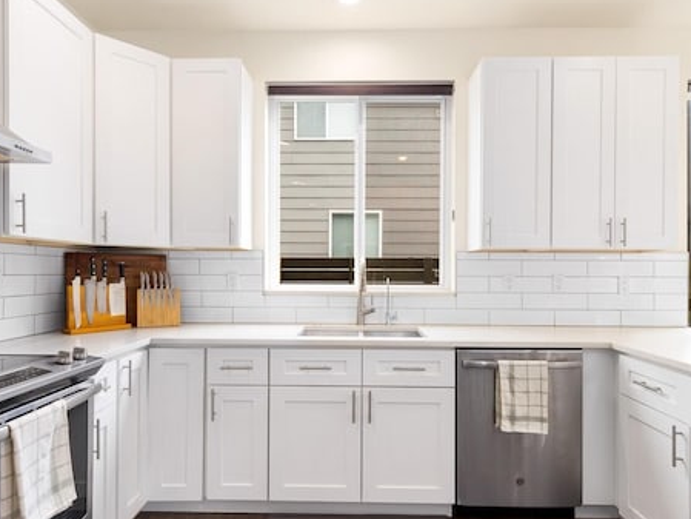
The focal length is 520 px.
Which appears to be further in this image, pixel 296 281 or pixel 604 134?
pixel 296 281

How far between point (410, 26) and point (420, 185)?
94 cm

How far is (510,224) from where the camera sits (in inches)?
109

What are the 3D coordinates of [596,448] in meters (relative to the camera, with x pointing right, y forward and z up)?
(1.20, 2.46, -0.91)

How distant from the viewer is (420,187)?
3.29m

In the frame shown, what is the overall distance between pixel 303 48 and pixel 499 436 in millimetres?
2452

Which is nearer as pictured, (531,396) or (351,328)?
(531,396)

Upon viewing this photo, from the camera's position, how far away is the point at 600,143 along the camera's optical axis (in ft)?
9.04

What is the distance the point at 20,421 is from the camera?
1438mm

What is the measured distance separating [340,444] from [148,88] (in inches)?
81.4

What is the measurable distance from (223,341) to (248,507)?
0.85 m

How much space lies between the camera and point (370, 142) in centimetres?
330

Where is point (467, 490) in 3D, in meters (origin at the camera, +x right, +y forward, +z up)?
(0.58, 2.45, -1.11)

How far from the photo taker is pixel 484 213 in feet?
9.08

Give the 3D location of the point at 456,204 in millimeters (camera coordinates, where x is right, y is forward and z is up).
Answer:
(671, 3138, 334)

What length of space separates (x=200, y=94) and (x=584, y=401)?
2515 millimetres

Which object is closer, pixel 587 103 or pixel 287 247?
pixel 587 103

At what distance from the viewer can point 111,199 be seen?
2585 mm

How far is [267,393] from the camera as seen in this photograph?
2493 millimetres

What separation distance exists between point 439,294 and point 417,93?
124 cm

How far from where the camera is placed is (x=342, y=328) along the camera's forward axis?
303cm
